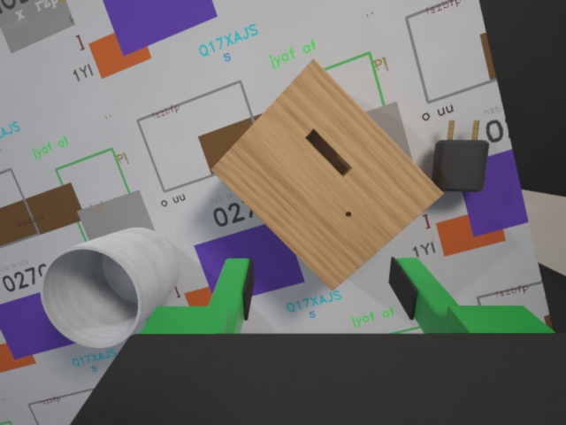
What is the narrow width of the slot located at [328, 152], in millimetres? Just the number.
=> 9
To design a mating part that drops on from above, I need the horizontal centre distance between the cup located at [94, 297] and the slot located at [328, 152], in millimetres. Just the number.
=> 217
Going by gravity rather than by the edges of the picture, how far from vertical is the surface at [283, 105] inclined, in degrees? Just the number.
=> 90
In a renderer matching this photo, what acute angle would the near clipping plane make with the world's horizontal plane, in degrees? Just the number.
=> 12
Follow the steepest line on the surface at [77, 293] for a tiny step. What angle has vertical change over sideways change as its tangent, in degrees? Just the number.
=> 89
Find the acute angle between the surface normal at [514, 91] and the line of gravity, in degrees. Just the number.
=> 90
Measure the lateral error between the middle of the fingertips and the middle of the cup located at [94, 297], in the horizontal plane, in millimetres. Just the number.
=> 192
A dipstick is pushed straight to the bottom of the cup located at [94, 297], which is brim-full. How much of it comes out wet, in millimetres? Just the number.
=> 70
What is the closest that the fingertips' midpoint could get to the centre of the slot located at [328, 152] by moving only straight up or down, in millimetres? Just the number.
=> 46
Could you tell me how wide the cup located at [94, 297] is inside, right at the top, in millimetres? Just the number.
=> 80
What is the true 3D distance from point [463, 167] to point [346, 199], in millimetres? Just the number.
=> 100
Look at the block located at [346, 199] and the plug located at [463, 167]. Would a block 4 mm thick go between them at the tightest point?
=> yes
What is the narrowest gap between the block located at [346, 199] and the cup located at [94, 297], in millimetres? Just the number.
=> 96
